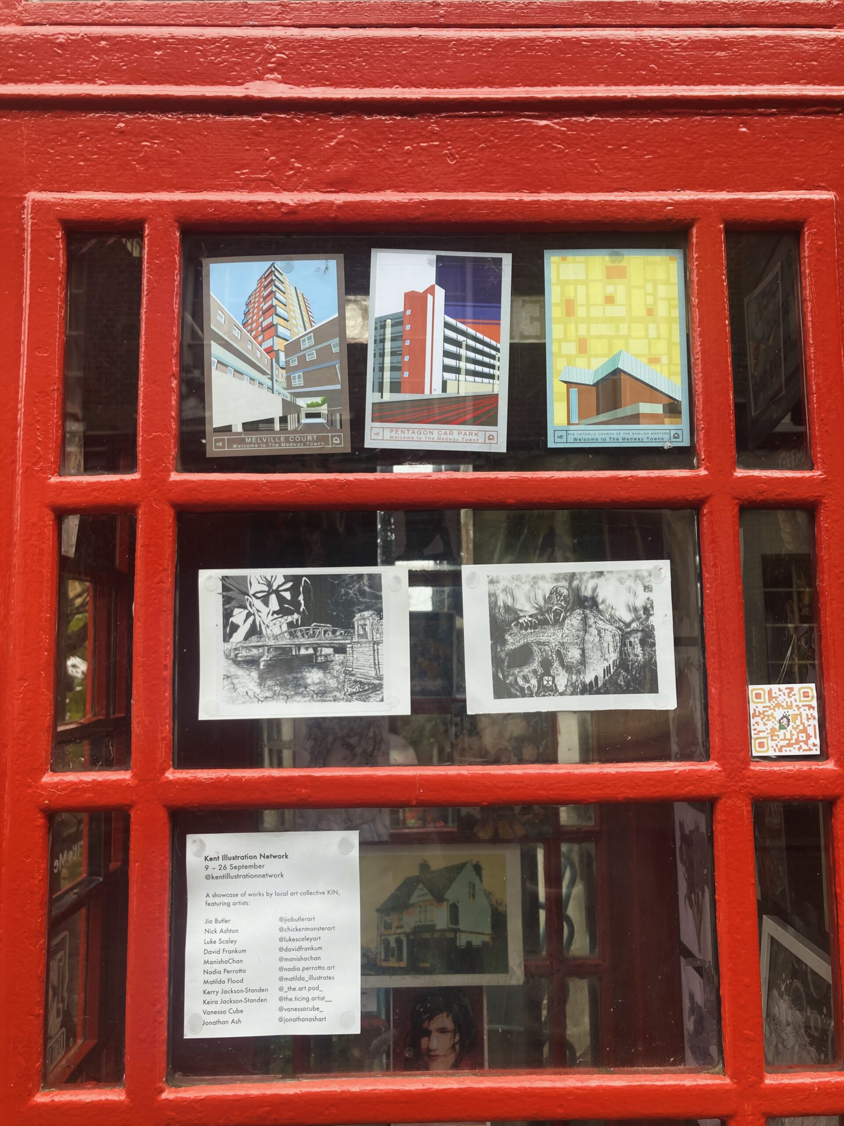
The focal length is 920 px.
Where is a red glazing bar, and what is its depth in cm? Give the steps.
Location: (152, 668)
Opposite edges: (145, 1100), (165, 215)
Size in the image = sqrt((165 - 145)^2 + (1100 - 215)^2) = 885 px
Physical size ≈ 66.6 cm
Depth = focal length * physical size / size in the image = 920 * 66.6 / 885 = 69.2 cm
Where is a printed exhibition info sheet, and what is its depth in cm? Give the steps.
Location: (272, 935)
Opposite edges: (263, 1034), (279, 833)
Size in the image = sqrt((279 - 263)^2 + (1034 - 833)^2) = 202 px
Physical size ≈ 15.2 cm
Depth = focal length * physical size / size in the image = 920 * 15.2 / 202 = 69.2 cm
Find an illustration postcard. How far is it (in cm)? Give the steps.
Location: (569, 636)
Opposite edges: (467, 636), (672, 634)
Size in the image = sqrt((672 - 467)^2 + (636 - 634)^2) = 205 px
Physical size ≈ 16.0 cm
Depth = focal length * physical size / size in the image = 920 * 16.0 / 205 = 71.8 cm
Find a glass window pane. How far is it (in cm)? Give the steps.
Location: (489, 943)
Opposite edges: (175, 965), (710, 929)
Size in the image = sqrt((710 - 175)^2 + (965 - 929)^2) = 536 px
Physical size ≈ 42.3 cm
Depth = focal length * physical size / size in the image = 920 * 42.3 / 536 = 72.6 cm
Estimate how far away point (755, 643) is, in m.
0.727
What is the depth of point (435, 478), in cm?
71.0
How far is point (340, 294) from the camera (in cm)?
73.0
